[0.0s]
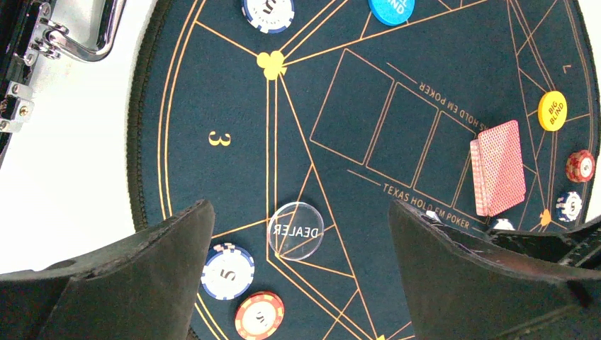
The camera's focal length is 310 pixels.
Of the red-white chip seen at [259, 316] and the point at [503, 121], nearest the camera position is the red-white chip seen at [259, 316].
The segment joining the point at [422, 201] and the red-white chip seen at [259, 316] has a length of 0.20 metres.
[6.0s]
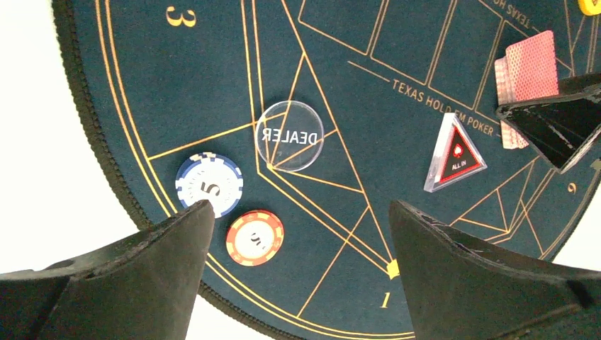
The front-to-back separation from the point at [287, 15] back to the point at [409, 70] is 0.05 metres.
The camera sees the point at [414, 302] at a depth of 0.11 metres.
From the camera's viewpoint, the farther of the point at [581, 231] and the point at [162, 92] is the point at [581, 231].
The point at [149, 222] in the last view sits 0.19 metres from the camera.
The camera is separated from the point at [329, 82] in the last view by 0.22 metres.
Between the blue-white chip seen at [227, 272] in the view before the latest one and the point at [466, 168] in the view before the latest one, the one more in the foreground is the blue-white chip seen at [227, 272] in the view before the latest one.
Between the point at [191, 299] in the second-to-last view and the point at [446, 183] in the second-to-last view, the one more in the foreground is the point at [191, 299] in the second-to-last view.
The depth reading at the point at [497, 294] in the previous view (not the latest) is 0.07 metres.
